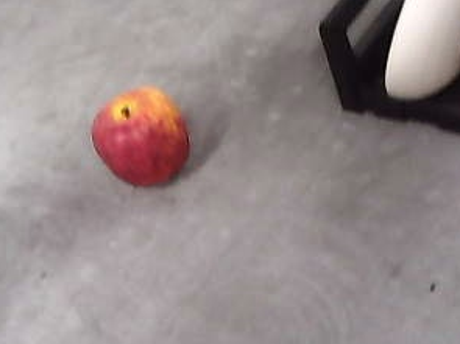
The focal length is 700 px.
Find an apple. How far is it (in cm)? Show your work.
Location: (141, 129)
Edges: (115, 97), (169, 177)
Span in pixels = √((169 - 115)² + (177 - 97)²) = 97 px
Real span ≈ 7.6 cm
Depth = focal length · real span / span in pixels = 700 · 7.6 / 97 = 54.8 cm
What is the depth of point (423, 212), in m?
0.46
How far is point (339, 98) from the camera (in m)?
0.54
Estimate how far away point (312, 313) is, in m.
0.45
